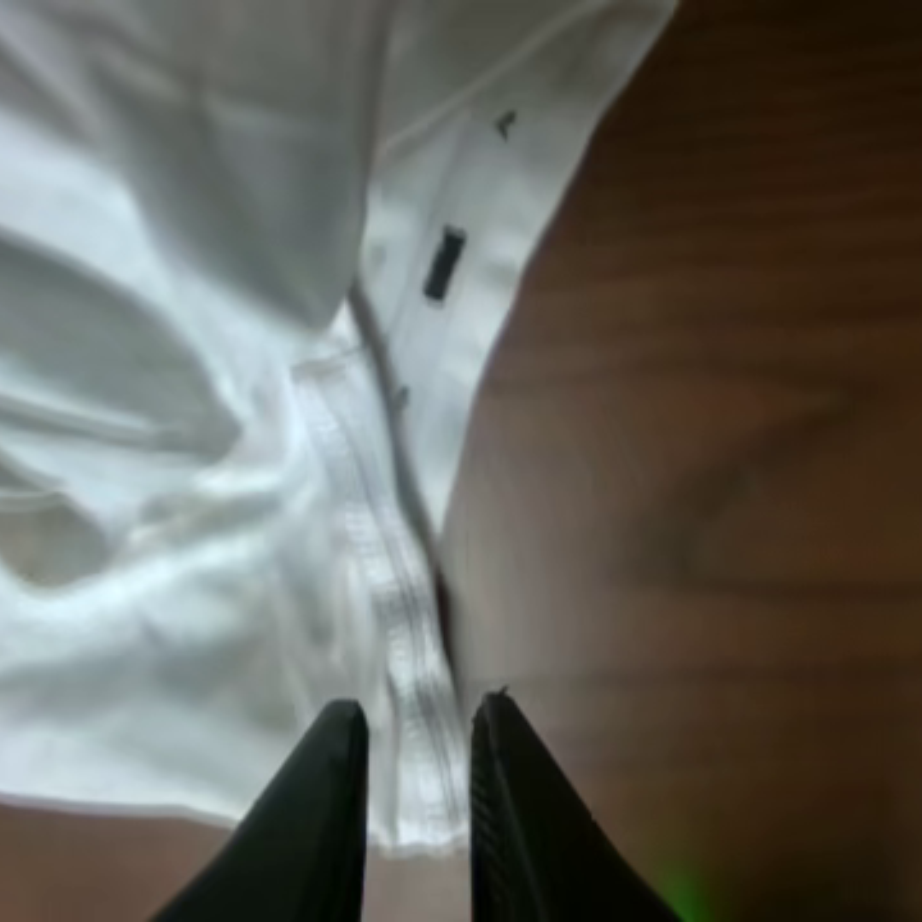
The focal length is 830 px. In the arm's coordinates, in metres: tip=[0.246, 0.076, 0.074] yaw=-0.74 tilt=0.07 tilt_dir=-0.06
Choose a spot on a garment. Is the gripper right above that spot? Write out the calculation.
Garment: pixel (44, 334)
Where the gripper would land: (398, 469)
Error right in the image ~ -0.069 m
Error up in the image ~ 0.029 m
Image right, in the arm's axes = (cos(yaw), sin(yaw)) = (cos(-0.74), sin(-0.74)) = (0.738, -0.674)
Image up, in the arm's axes = (-sin(yaw), cos(yaw)) = (0.674, 0.738)
Move = error right * image right + error up * image up = -0.069 * (0.738, -0.674) + 0.029 * (0.674, 0.738) = (-0.031, 0.068) m
New position = tip + move = (0.246, 0.076) + (-0.031, 0.068) = (0.215, 0.144) m
Distance to move = sqrt((-0.031)**2 + 0.068**2) = 0.075 m
Lined up (within 0.02 m)? 0.075 >= 0.02, so no
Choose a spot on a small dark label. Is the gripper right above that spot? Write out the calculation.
Small dark label: pixel (444, 262)
Where the gripper would land: (398, 469)
Error right in the image ~ 0.010 m
Error up in the image ~ 0.043 m
Image right, in the arm's axes = (cos(yaw), sin(yaw)) = (cos(-0.74), sin(-0.74)) = (0.738, -0.674)
Image up, in the arm's axes = (-sin(yaw), cos(yaw)) = (0.674, 0.738)
Move = error right * image right + error up * image up = 0.010 * (0.738, -0.674) + 0.043 * (0.674, 0.738) = (0.036, 0.025) m
New position = tip + move = (0.246, 0.076) + (0.036, 0.025) = (0.282, 0.101) m
Distance to move = sqrt(0.036**2 + 0.025**2) = 0.044 m
Lined up (within 0.02 m)? 0.044 >= 0.02, so no
